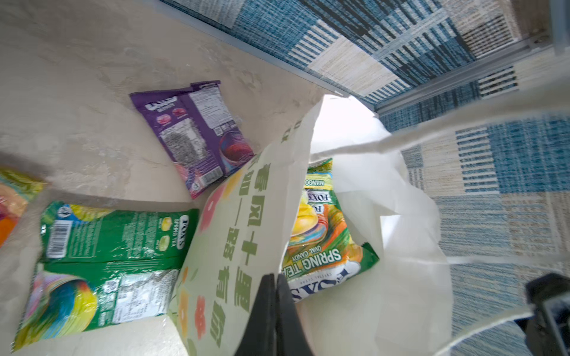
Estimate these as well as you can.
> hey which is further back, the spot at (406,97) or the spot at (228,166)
spot at (406,97)
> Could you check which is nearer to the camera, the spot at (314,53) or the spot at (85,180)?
spot at (85,180)
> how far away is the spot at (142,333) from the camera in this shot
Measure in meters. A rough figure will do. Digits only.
0.26
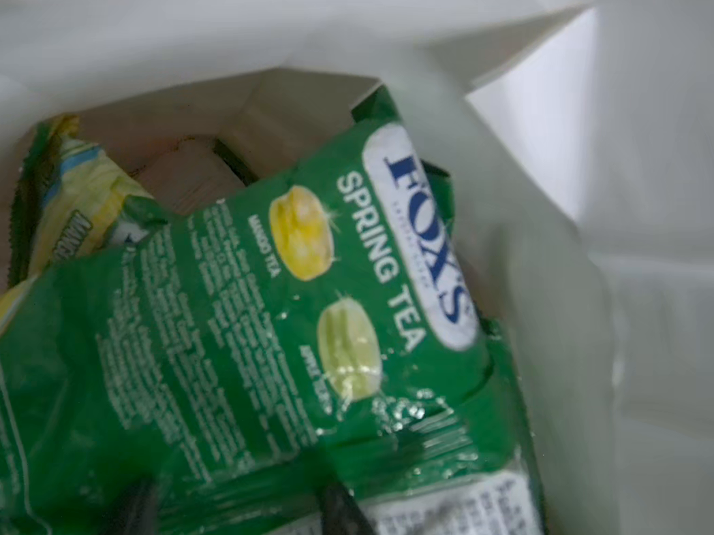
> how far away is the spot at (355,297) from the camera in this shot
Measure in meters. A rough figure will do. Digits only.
0.09
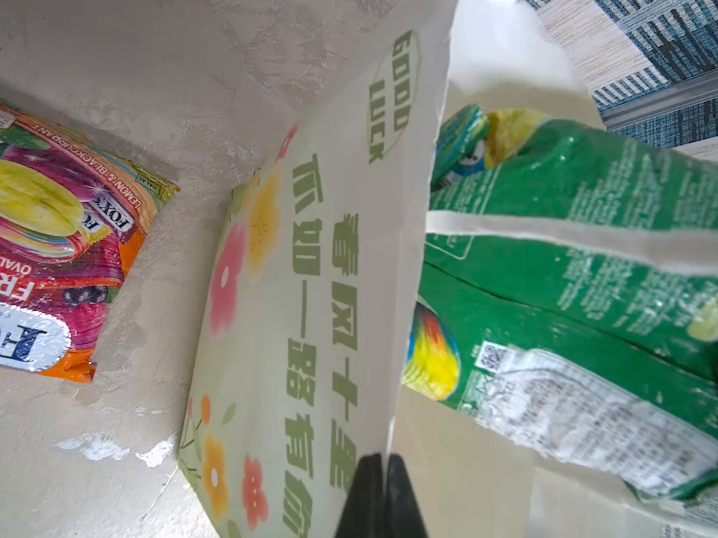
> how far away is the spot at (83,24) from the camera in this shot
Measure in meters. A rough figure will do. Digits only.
0.27
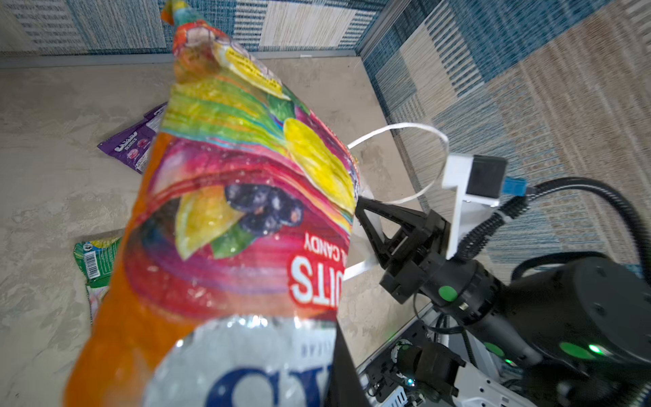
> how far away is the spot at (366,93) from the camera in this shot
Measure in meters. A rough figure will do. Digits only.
0.70
